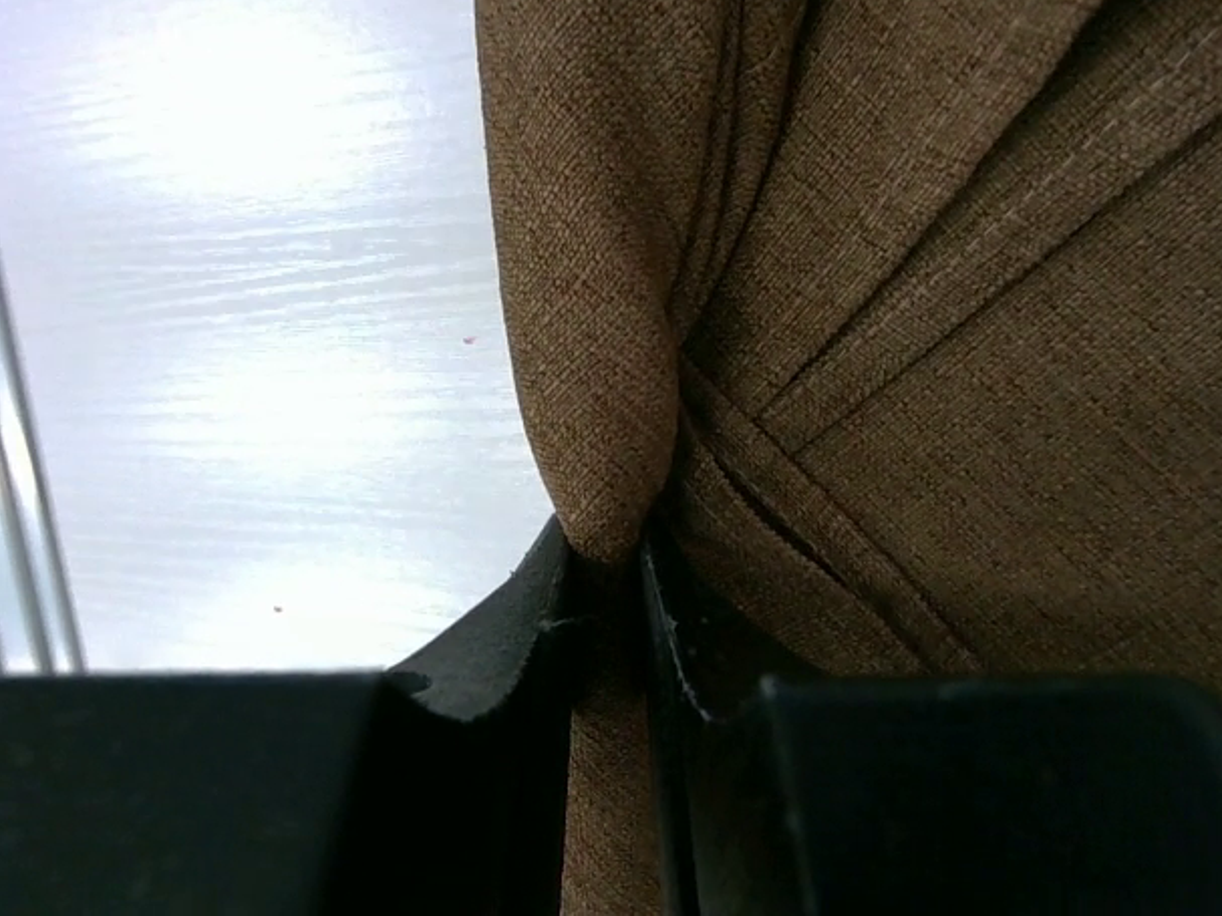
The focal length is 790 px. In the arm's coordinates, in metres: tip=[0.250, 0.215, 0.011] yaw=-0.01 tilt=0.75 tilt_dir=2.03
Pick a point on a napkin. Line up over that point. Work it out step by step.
Napkin: pixel (983, 353)
Spot straight below the gripper: (619, 534)
Offset right in the picture ≈ 0.062 m
Offset up in the picture ≈ 0.038 m
Picture right, in the arm's axes = (cos(yaw), sin(yaw)) = (cos(-0.01), sin(-0.01)) = (1.000, -0.010)
Picture up, in the arm's axes = (-sin(yaw), cos(yaw)) = (0.010, 1.000)
Move = offset right × picture right + offset up × picture up = 0.062 × (1.000, -0.010) + 0.038 × (0.010, 1.000) = (0.062, 0.037) m
Target = tip + move = (0.250, 0.215) + (0.062, 0.037) = (0.312, 0.252) m
Length of the move = √(0.062² + 0.037²) = 0.072 m
Lined up to begin with (within 0.02 m)? 0.072 ≥ 0.02, so no
